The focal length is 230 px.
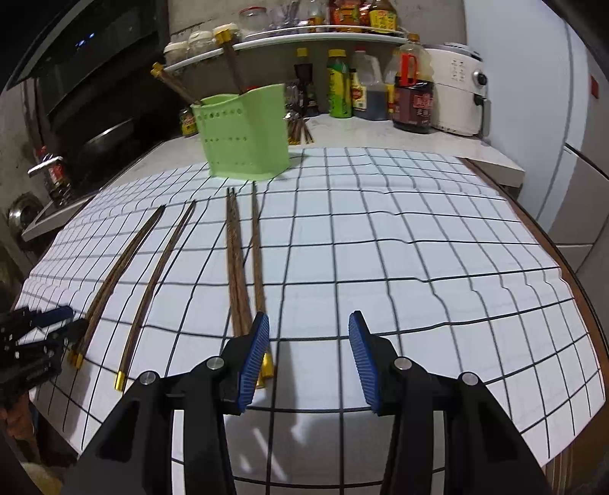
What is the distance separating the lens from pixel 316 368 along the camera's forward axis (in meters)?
0.134

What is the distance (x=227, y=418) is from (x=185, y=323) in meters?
0.083

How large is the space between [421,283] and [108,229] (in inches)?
17.46

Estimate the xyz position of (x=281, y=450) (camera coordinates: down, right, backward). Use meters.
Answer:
(0.107, -0.015, -0.099)

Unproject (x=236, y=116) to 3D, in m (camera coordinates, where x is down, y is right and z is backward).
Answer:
(-0.195, -0.096, -0.265)

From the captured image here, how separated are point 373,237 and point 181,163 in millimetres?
491

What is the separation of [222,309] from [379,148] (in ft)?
1.356

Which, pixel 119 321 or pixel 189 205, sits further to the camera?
pixel 189 205

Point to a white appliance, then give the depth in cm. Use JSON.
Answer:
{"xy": [456, 91], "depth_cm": 43.2}

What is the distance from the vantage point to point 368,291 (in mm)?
173

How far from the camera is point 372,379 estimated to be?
72 millimetres

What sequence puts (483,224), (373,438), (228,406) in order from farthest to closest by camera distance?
(483,224), (373,438), (228,406)

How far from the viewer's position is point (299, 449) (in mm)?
99

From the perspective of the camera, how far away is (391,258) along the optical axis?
0.195m

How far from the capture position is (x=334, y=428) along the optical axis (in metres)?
0.107

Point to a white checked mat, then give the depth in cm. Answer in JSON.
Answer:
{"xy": [418, 248], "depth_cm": 20.2}

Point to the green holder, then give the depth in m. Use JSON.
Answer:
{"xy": [243, 140], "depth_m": 0.291}

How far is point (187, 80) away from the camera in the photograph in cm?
59.1

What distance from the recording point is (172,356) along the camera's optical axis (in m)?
0.141

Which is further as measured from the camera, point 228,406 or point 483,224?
point 483,224
